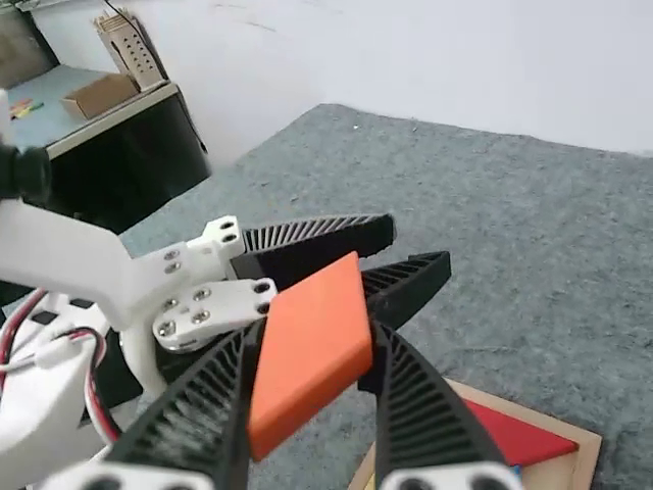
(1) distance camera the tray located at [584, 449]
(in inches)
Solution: 11.5 in
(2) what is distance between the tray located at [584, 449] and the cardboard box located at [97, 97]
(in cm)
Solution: 143.6 cm
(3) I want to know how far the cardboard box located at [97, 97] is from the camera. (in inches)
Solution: 51.9 in
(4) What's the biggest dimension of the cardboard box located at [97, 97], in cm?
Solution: 20.2 cm
